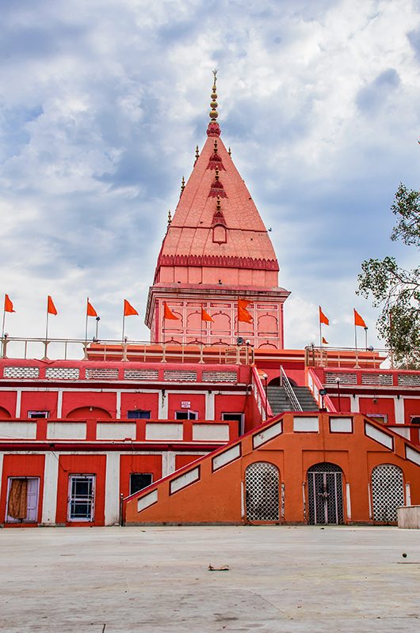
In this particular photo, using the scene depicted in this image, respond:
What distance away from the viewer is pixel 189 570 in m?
8.09

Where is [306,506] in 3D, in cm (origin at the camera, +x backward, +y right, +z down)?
(-2500, 317, 627)

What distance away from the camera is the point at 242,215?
5300 centimetres

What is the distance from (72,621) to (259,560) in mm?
4810

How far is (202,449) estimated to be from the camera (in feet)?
91.0

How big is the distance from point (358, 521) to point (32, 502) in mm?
11156

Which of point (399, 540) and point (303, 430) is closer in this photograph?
point (399, 540)

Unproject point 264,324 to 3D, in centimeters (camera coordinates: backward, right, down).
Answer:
(-4838, 345, 53)

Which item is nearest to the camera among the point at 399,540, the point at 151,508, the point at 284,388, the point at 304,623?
the point at 304,623

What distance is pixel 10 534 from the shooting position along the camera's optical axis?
19.7 metres

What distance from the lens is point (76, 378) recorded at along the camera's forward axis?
33531 millimetres

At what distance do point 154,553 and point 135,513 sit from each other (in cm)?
1370

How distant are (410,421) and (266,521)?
1267cm

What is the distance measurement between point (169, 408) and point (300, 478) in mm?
9735

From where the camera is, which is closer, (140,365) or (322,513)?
(322,513)

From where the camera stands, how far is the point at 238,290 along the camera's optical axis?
48.8m

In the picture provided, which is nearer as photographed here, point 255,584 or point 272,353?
point 255,584

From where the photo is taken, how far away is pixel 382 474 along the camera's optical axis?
2569 cm

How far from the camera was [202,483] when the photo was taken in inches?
973

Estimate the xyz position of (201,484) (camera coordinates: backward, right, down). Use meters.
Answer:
(-24.70, -0.27, 5.47)

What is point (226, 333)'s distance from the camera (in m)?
47.7

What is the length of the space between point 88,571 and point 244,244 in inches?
1744

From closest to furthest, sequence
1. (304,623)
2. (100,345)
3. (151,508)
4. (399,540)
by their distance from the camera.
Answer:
(304,623)
(399,540)
(151,508)
(100,345)
